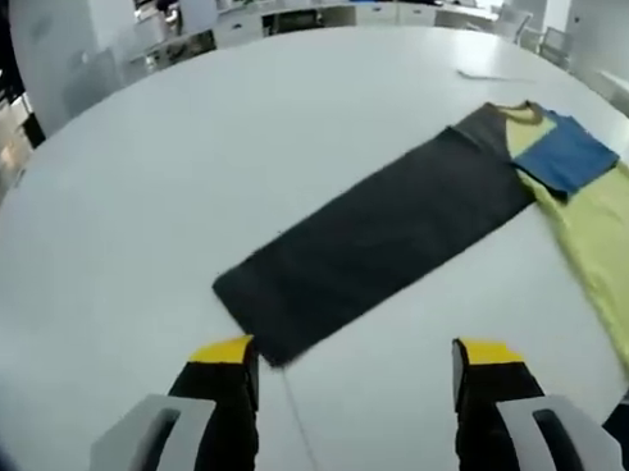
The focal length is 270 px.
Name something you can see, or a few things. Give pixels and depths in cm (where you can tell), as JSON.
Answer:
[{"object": "blue sleeve", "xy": [568, 156], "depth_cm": 25.7}, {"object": "small flat strip", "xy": [490, 76], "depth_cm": 44.4}, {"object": "garment", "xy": [618, 246]}, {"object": "long dark grey template", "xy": [368, 239], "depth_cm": 21.8}, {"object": "thin cable", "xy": [310, 452]}]

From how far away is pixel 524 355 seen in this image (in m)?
0.139

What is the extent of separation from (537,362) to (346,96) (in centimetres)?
41.7

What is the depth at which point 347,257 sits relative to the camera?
210 mm

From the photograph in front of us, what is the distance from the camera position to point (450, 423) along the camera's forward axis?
0.410 feet

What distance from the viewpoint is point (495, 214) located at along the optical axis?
217mm

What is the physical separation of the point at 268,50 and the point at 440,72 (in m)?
0.472

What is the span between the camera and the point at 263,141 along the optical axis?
325 millimetres

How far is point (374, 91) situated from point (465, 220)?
0.936 feet

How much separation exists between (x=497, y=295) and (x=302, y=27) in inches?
133.15

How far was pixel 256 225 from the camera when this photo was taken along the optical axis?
241 millimetres

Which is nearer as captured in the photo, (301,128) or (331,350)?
(331,350)

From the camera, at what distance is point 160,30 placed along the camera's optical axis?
4.812ft

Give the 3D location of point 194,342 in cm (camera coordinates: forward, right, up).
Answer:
(18.1, -9.4, -8.0)

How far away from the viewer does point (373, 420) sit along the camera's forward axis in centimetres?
13.7

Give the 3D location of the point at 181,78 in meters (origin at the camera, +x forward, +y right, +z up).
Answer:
(0.595, -0.387, 0.422)

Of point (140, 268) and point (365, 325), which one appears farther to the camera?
point (140, 268)

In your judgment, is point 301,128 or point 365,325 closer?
point 365,325
